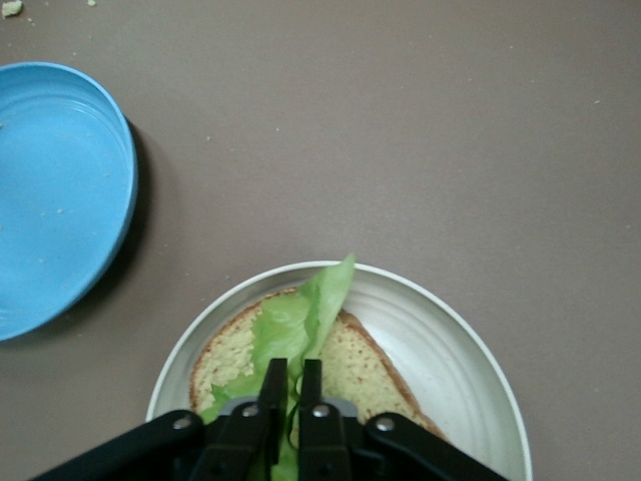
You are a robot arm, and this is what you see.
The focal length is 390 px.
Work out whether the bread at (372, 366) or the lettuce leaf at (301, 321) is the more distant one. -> Of the bread at (372, 366) and the lettuce leaf at (301, 321), the one sitting further away is the bread.
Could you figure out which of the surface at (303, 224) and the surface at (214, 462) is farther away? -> Of the surface at (303, 224) and the surface at (214, 462), the more distant from the viewpoint is the surface at (303, 224).
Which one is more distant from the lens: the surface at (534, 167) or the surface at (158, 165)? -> Of the surface at (534, 167) and the surface at (158, 165), the one sitting further away is the surface at (158, 165).
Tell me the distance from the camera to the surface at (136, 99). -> Relative to the camera, the surface at (136, 99) sits at a depth of 303 millimeters.
